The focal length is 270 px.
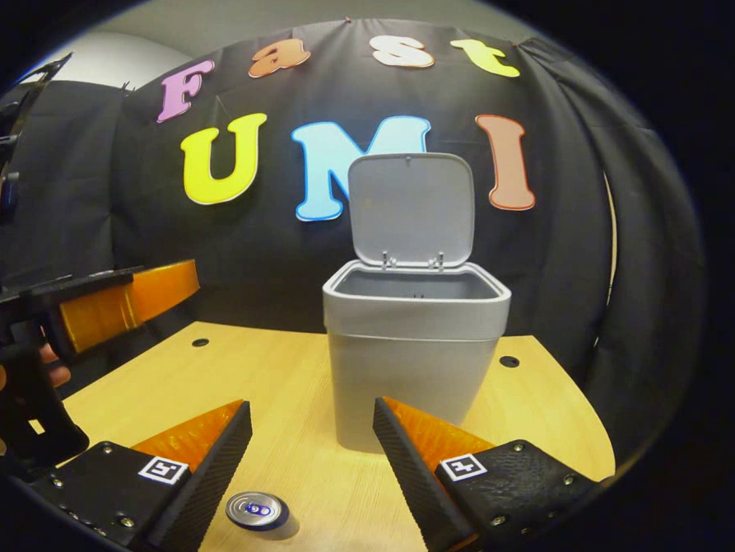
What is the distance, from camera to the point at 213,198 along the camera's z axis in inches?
24.39

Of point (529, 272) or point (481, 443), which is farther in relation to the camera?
point (529, 272)

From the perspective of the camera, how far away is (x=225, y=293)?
0.70 m

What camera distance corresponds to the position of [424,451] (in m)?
0.08

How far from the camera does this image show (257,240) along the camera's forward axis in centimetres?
65.0

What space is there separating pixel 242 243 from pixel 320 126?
1.377ft

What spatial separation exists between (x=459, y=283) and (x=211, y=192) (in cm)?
68.1

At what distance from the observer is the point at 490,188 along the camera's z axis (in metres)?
0.58

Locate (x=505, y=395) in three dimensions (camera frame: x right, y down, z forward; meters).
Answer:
(0.293, 0.255, 0.419)

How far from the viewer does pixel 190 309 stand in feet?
2.38

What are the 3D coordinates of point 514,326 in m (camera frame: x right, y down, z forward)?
(0.445, 0.155, 0.674)

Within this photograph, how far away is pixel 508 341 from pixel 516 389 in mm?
258

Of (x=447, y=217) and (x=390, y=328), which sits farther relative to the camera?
(x=447, y=217)

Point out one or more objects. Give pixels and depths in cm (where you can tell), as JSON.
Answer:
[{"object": "silver round-topped pop can", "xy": [257, 509]}, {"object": "pale wooden desktop", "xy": [292, 375], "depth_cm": 47.4}]

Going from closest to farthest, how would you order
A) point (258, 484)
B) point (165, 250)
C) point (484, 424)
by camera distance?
point (258, 484)
point (484, 424)
point (165, 250)

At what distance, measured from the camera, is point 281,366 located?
506mm

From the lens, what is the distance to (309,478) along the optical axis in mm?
228

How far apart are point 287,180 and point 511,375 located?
754 mm
